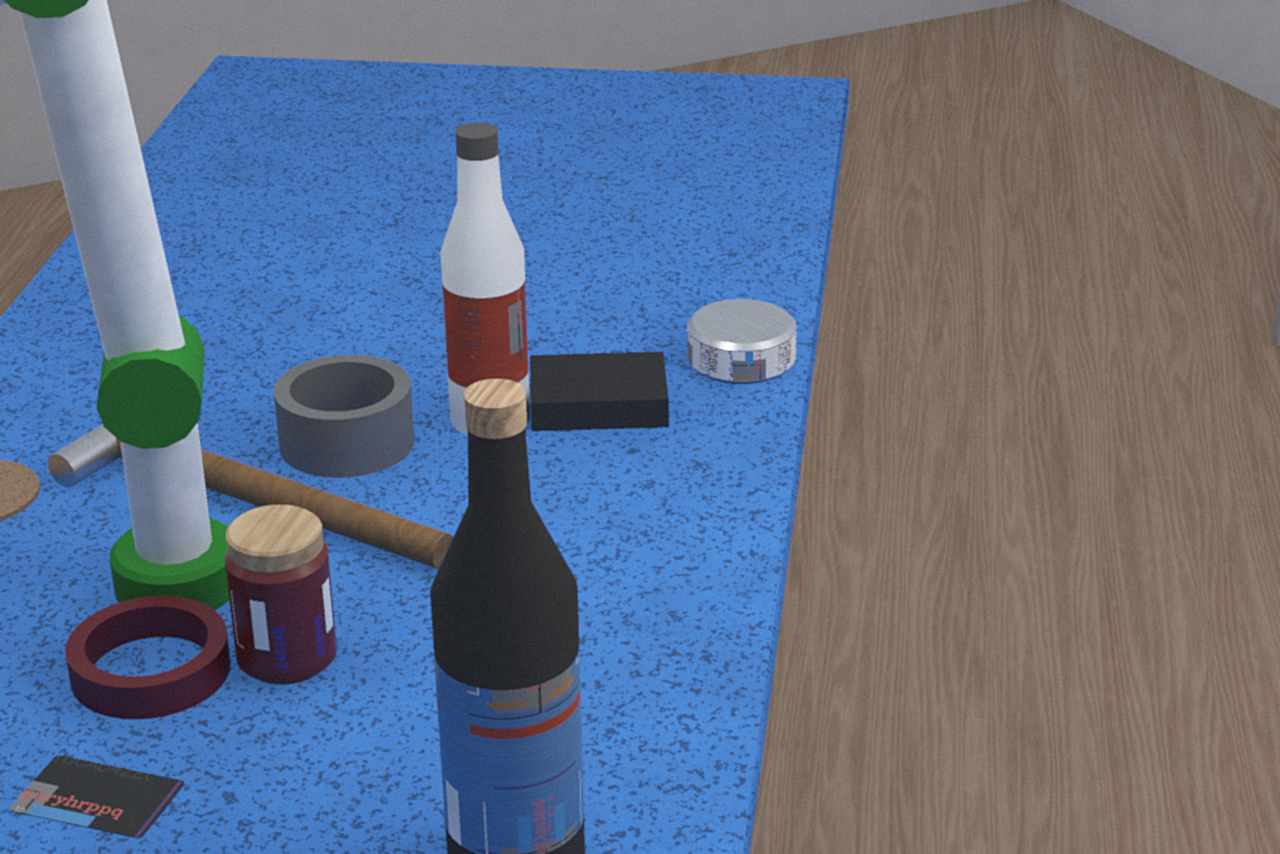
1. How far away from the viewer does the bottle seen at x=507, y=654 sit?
approx. 1.14m
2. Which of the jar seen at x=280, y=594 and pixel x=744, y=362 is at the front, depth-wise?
the jar seen at x=280, y=594
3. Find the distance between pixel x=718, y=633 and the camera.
approx. 1.46m
